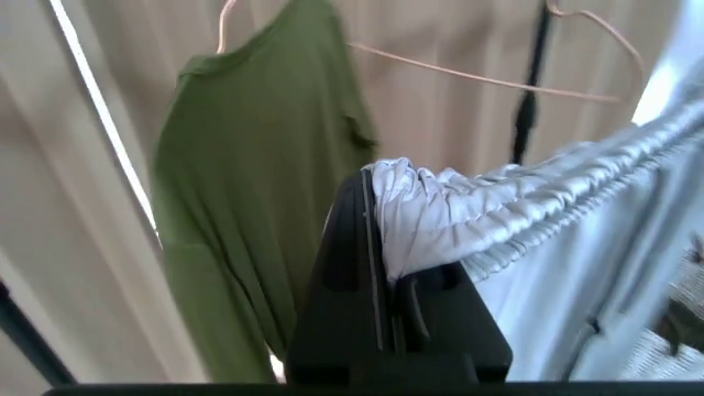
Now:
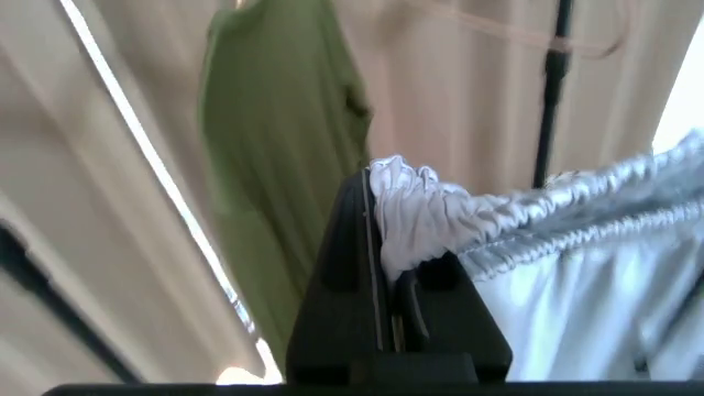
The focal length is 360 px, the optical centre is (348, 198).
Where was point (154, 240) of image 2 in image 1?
[122, 254]
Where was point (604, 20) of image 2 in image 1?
[567, 78]
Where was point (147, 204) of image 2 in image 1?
[119, 217]
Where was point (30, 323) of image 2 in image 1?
out of view
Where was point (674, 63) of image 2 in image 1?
[624, 121]
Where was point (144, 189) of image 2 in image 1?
[118, 202]
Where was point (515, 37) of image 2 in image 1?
[489, 86]
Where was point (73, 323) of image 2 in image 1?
[29, 342]
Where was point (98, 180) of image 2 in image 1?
[69, 190]
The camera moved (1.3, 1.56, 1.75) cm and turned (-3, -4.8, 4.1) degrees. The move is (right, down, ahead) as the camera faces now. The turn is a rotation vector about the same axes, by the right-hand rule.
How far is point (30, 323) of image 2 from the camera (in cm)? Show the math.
In image 1: out of view, so can't triangulate
Estimated depth: about 64.1 cm
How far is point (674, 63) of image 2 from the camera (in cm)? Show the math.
In image 1: (624, 121)
Lens distortion: small
Corrected for the turn = (624, 121) rotated by (3, 4.8, -4.1) degrees = (672, 72)
Shift in y = 72 - 63 = 9 px, too small to triangulate
Estimated depth: about 82.1 cm
